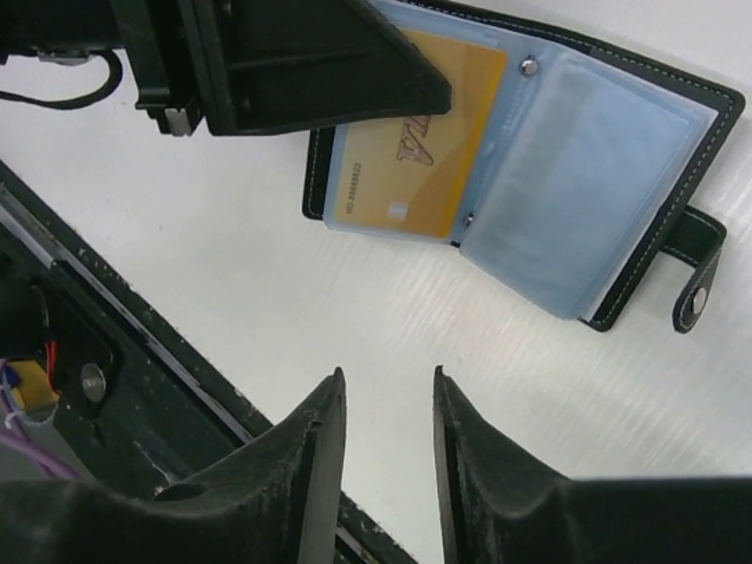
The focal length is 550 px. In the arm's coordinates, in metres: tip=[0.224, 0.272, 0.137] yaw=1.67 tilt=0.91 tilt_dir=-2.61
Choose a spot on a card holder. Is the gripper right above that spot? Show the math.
Card holder: pixel (603, 137)
Where the gripper would land: (522, 342)
Gap right in the image ≈ 0.036 m
Gap up in the image ≈ 0.090 m
Image right, in the arm's axes = (cos(yaw), sin(yaw)) = (cos(1.67), sin(1.67)) = (-0.099, 0.995)
Image up, in the arm's axes = (-sin(yaw), cos(yaw)) = (-0.995, -0.099)
Move = gap right × image right + gap up × image up = 0.036 × (-0.099, 0.995) + 0.090 × (-0.995, -0.099) = (-0.093, 0.027) m
Target = tip + move = (0.224, 0.272) + (-0.093, 0.027) = (0.131, 0.299) m
Distance to move = √((-0.093)² + 0.027²) = 0.097 m
Lined up (within 0.02 m)? 0.097 ≥ 0.02, so no
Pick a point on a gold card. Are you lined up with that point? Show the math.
Gold card: pixel (405, 172)
Where the gripper would land: (522, 342)
Gap right in the image ≈ -0.048 m
Gap up in the image ≈ 0.079 m
Image right, in the arm's axes = (cos(yaw), sin(yaw)) = (cos(1.67), sin(1.67)) = (-0.099, 0.995)
Image up, in the arm's axes = (-sin(yaw), cos(yaw)) = (-0.995, -0.099)
Move = gap right × image right + gap up × image up = -0.048 × (-0.099, 0.995) + 0.079 × (-0.995, -0.099) = (-0.074, -0.056) m
Target = tip + move = (0.224, 0.272) + (-0.074, -0.056) = (0.150, 0.216) m
Distance to move = √((-0.074)² + (-0.056)²) = 0.093 m
Lined up (within 0.02 m)? 0.093 ≥ 0.02, so no
